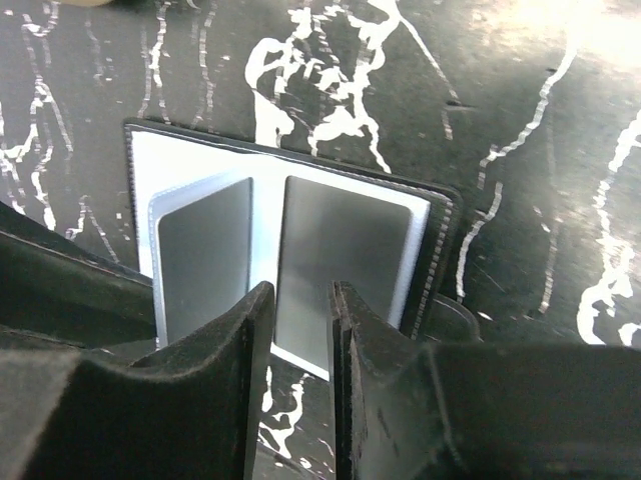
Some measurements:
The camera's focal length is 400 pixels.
Depth reading at the spot at pixel (125, 19)? Give it in cm. Format: JSON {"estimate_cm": 17.4}
Is the spot at pixel (350, 404) or the spot at pixel (536, 160) the nearer one? Format: JSON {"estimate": "spot at pixel (350, 404)"}
What is the Euclidean distance between the spot at pixel (240, 99) and the spot at pixel (188, 171)? Give it in cm. Format: JSON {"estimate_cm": 3.9}
What's the range from the camera to the spot at pixel (240, 99)? Give it in cm. Format: JSON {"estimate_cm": 16.2}
Of the spot at pixel (185, 430) and the spot at pixel (434, 170), which one is farther from the camera? Format: JSON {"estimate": "spot at pixel (434, 170)"}
Estimate the camera's range to the spot at pixel (188, 171). Give it in cm. Format: JSON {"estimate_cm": 17.4}
